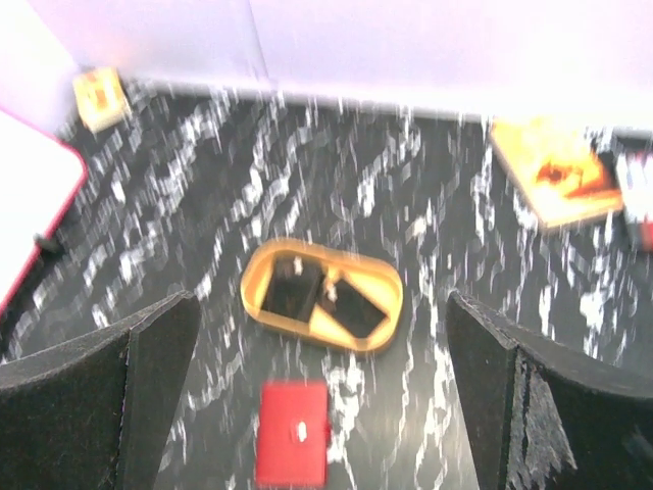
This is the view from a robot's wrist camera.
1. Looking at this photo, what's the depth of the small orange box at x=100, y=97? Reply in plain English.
The range from the camera to the small orange box at x=100, y=97 is 812 mm.
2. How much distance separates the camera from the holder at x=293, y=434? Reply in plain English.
Measured from the camera, the holder at x=293, y=434 is 466 mm away.
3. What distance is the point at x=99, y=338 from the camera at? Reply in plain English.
The photo places the point at x=99, y=338 at a depth of 102 mm.
